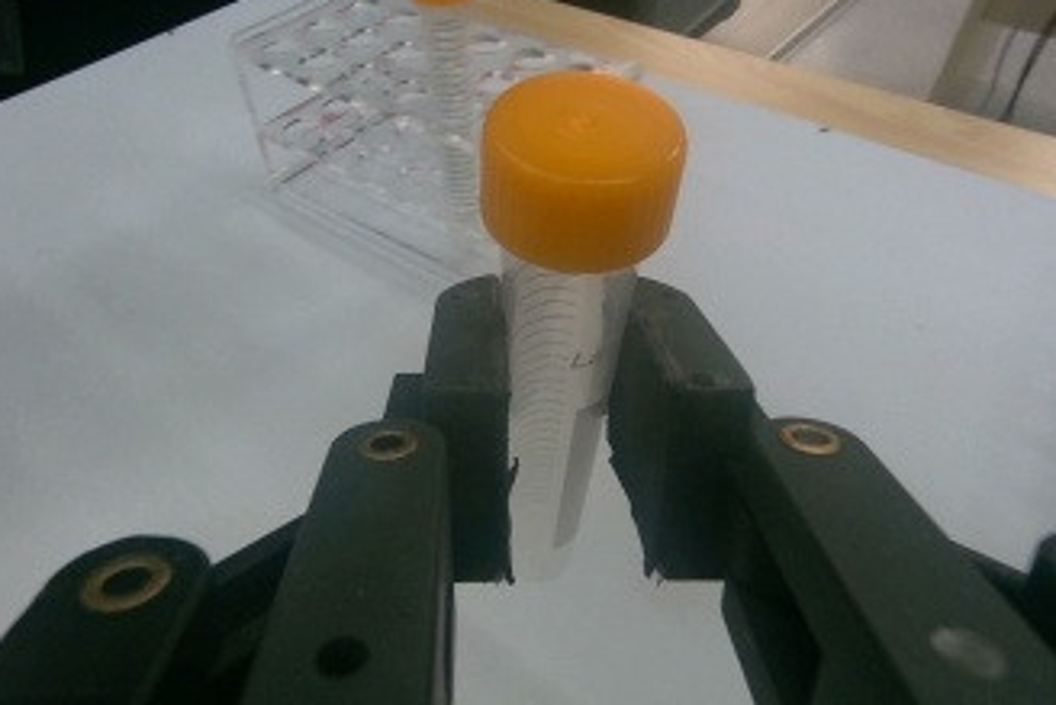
(1) open gripper how much for the orange cap located at [581, 149]? (in mm)
Solution: 19mm
(2) Give me the range from the camera to the orange cap located at [581, 149]. (in mm)
Solution: 63mm
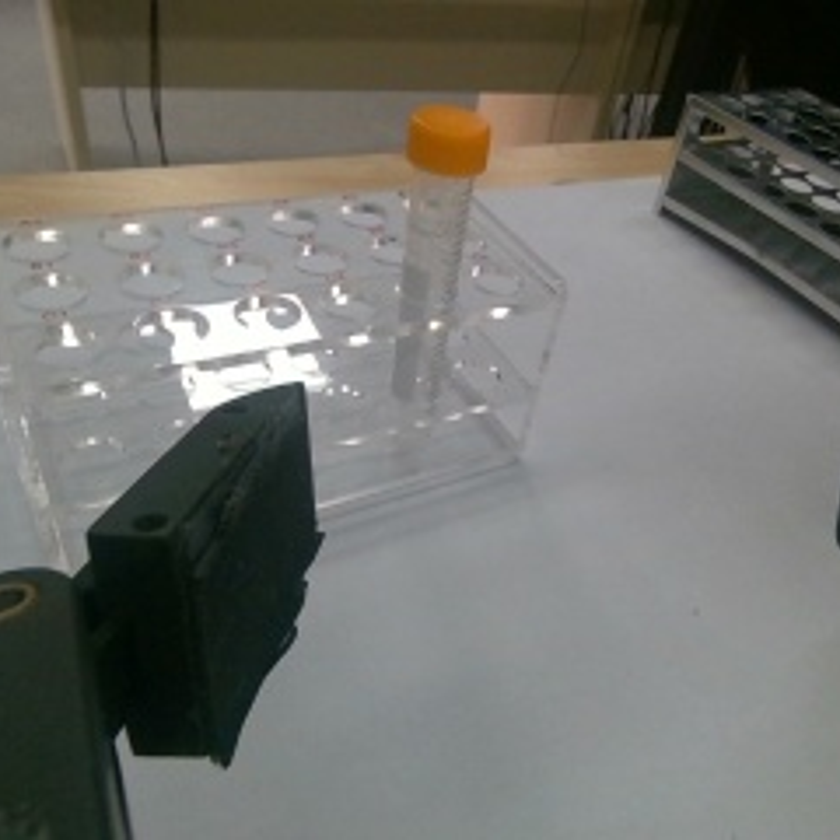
(3) open gripper how much for the cap located at [446, 131]? (in mm)
Solution: 20mm
(4) Give me the range from the camera to the cap located at [446, 131]. (in mm)
Solution: 186mm
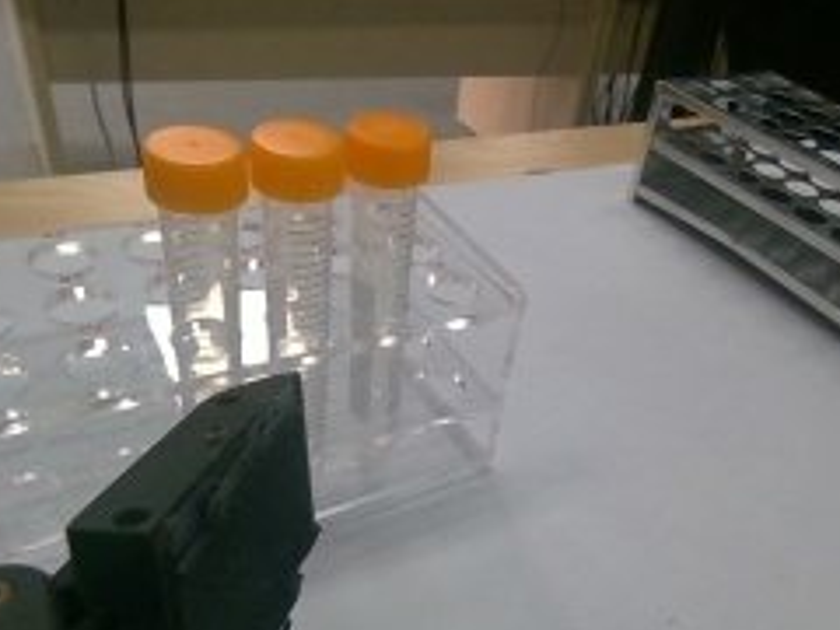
(5) Give me the range from the camera to the cap located at [194, 176]. (in mm)
Solution: 155mm
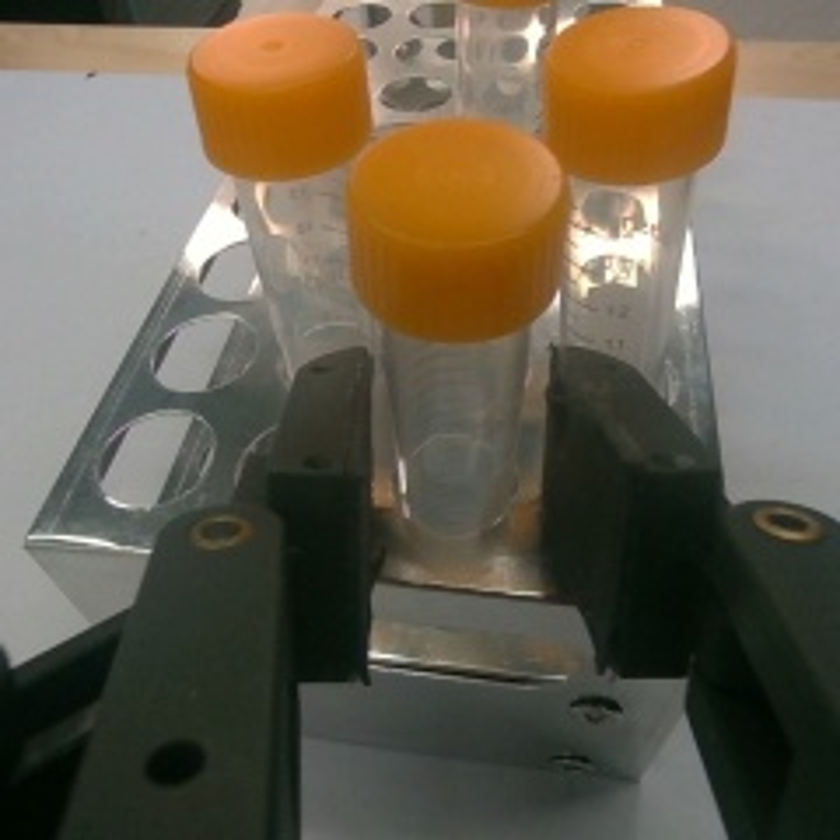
(6) Give me the range from the camera to the orange screw cap located at [460, 197]. (in mm)
Solution: 60mm
